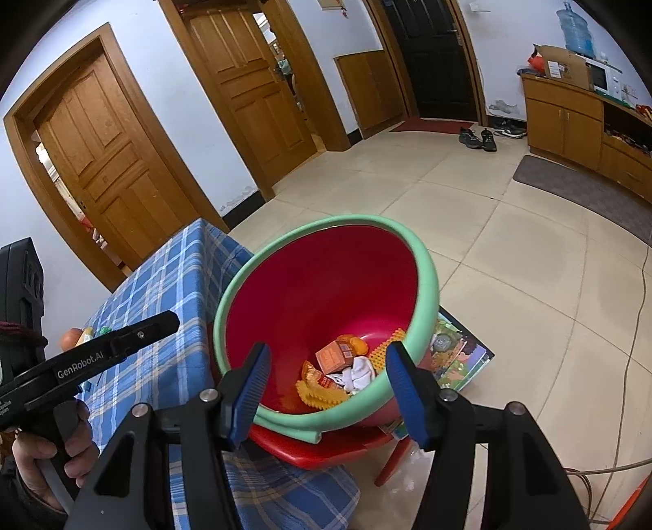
Prompt: How far away does the orange box @ <334, 357> sit from the point where this was shot? Report lengths in metres. Tell me briefly.
Response: Roughly 0.406 m.

Prompt: How far away does the surface at <152, 310> sit from the point where this was shot? Report lengths in metres. Tell me briefly.
Response: Roughly 0.305 m.

Prompt: How far away does the surface at <173, 387> sit from the point where this was shot? Report lengths in metres. Tell me briefly.
Response: Roughly 0.196 m.

Prompt: How far away does the red stool @ <318, 449> sit from the point where this was shot? Report lengths in metres. Tell me briefly.
Response: Roughly 0.210 m.

Prompt: How far away does the picture book @ <461, 355> sit from the point where this was shot? Report lengths in metres. Tell me briefly.
Response: Roughly 0.379 m.

